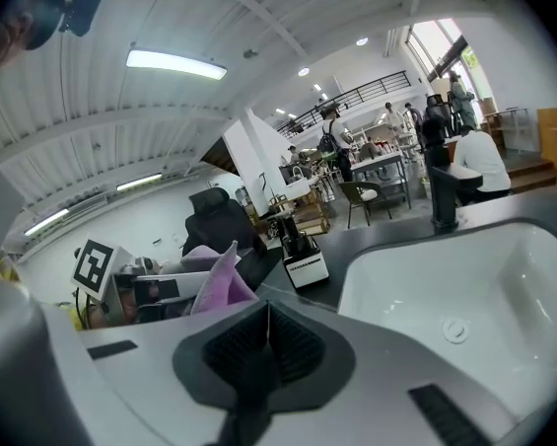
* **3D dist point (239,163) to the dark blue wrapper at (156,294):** not in this picture
